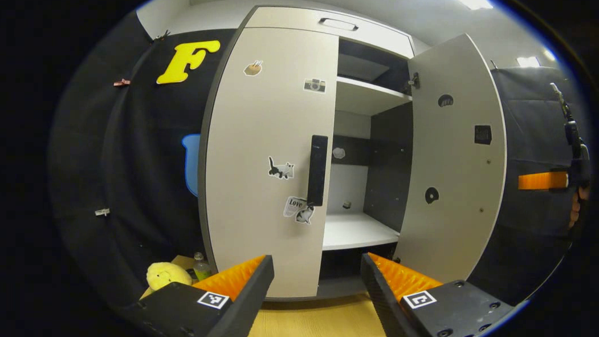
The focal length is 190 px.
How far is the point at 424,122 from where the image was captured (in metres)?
0.358

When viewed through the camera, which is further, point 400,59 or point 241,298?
point 400,59

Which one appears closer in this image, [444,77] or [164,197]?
[444,77]

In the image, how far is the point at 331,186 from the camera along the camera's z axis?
0.682 m

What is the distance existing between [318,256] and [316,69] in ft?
1.618

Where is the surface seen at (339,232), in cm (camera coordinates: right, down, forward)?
(11.6, 21.2, 49.3)

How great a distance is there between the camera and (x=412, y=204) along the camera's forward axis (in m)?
0.395

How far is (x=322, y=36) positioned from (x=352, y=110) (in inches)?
13.37

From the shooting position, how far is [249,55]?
0.327 m

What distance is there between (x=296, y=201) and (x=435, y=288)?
0.317m

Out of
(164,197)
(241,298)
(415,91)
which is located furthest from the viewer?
(164,197)

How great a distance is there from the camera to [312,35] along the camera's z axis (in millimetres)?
347

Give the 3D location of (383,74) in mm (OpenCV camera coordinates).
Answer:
(296, -392, 533)

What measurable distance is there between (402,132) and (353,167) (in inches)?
10.37

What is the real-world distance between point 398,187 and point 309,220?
0.308 m

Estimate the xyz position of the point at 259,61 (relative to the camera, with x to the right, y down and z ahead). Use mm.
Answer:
(-93, -267, 332)

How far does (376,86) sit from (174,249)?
3.617 feet

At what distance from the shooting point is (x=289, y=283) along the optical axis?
0.385 metres

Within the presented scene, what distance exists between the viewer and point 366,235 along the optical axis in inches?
18.35

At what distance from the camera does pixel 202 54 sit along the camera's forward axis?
0.632m

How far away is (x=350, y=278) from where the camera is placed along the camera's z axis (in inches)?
19.26

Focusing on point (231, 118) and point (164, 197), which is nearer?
point (231, 118)

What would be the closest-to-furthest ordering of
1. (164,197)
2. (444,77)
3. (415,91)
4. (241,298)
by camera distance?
(241,298), (444,77), (415,91), (164,197)
